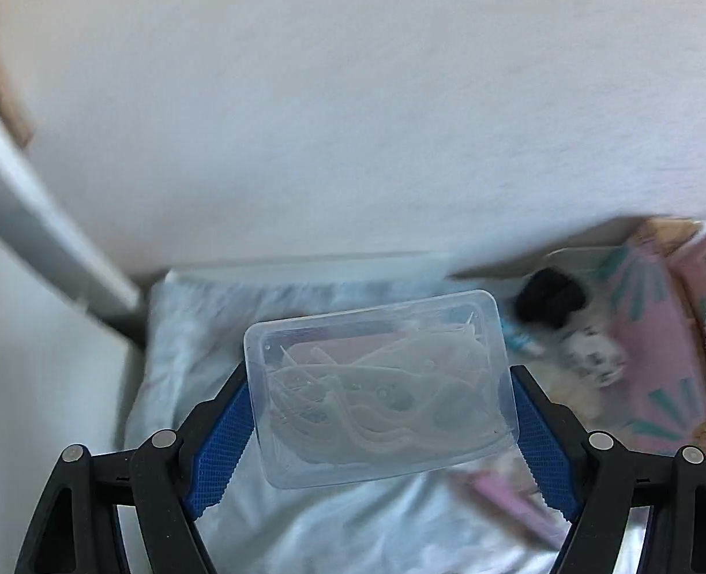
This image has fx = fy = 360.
depth from camera for point (x=326, y=336)
A rough figure will do.
0.12 meters
depth of the black scrunchie
A rough figure will do. Answer "skip" if you can't see it.
0.32 meters
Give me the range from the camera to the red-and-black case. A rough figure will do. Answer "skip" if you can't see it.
skip
